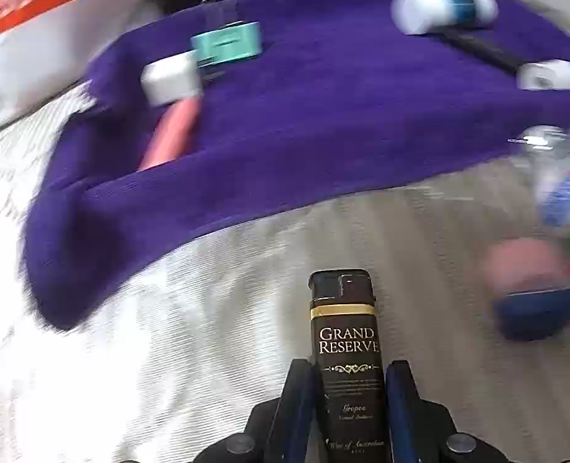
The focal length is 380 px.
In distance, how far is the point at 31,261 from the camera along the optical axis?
0.132 metres

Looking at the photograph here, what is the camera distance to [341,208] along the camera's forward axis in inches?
6.79

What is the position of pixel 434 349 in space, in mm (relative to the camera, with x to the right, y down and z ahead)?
(54, 43, 127)

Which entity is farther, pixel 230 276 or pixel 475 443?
pixel 230 276

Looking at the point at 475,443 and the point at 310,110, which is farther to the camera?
the point at 310,110

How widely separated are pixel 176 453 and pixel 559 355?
0.152m

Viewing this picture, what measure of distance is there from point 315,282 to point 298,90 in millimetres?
140

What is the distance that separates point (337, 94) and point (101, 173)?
0.140 metres

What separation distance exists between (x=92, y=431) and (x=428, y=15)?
0.326m

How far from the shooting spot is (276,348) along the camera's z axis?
138 mm

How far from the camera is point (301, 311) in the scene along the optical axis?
0.146m

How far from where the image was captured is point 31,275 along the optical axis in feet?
0.429

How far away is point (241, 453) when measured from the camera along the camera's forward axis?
0.071 m

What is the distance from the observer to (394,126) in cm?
15.1

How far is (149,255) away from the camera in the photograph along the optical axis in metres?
0.170

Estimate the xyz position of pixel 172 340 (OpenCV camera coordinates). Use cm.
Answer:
(-4.7, 4.3, 14.8)

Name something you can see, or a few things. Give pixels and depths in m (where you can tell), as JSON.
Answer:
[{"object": "purple towel", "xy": [329, 116]}, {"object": "dark brown lighter", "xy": [352, 377], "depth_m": 0.111}]

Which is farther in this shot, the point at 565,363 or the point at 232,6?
the point at 232,6
